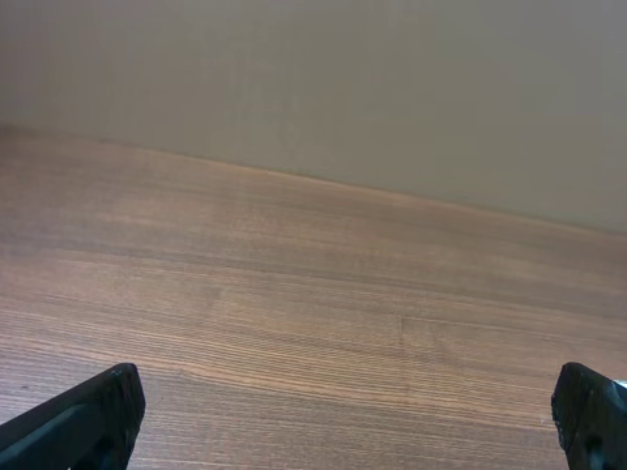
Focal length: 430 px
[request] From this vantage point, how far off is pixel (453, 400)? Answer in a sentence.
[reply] It's about 31.0 cm away.
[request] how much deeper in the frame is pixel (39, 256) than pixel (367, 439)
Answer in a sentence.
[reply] It's 11.6 cm deeper.
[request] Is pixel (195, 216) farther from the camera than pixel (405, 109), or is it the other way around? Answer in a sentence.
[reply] I'd go with pixel (405, 109).
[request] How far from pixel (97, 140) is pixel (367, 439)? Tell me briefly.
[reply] Looks like 55.2 cm.
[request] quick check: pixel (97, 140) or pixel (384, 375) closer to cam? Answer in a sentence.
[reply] The closer one is pixel (384, 375).
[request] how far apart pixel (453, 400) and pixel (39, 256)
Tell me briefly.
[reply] Approximately 36.8 cm.
